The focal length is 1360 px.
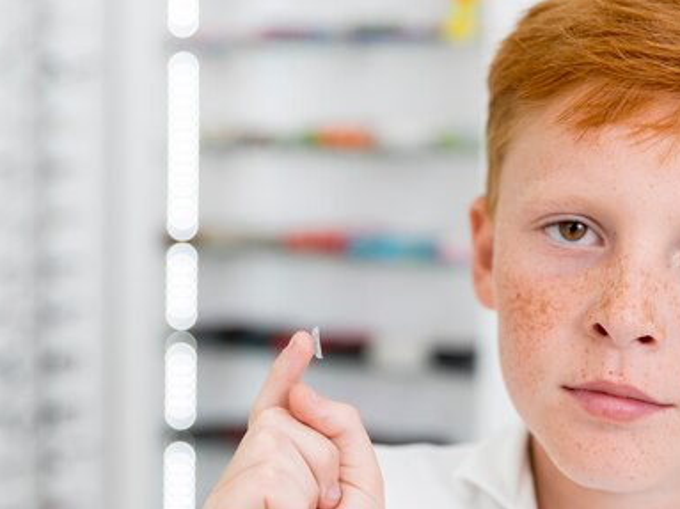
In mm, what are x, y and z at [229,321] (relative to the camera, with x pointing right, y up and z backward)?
(-277, -170, -3447)

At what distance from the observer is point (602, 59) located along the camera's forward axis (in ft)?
3.57

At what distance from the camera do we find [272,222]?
3436 millimetres

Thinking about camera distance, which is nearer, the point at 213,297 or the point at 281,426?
the point at 281,426

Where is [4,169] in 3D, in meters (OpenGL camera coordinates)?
(-0.74, 0.19, -3.05)

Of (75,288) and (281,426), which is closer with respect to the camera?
(281,426)

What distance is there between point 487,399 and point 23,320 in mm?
1075

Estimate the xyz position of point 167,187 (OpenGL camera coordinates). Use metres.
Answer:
(-0.42, 0.16, -3.34)

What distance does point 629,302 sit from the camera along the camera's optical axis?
1.01 m

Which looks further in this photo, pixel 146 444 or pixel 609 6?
pixel 146 444

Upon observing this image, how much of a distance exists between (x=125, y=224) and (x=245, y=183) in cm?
33

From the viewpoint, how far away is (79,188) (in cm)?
324

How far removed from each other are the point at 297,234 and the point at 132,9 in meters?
0.67

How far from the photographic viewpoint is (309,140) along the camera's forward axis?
321cm

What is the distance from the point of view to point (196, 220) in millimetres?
3372

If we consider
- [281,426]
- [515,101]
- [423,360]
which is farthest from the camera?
[423,360]

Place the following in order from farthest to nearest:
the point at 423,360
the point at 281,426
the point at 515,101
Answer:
the point at 423,360 → the point at 515,101 → the point at 281,426

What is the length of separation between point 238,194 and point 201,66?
0.33 meters

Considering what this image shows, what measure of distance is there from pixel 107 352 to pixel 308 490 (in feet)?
7.96

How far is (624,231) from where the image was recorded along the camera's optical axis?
1.03 metres

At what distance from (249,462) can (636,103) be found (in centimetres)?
41

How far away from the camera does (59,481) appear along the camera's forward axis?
3.21 meters

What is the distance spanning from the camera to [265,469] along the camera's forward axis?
951mm
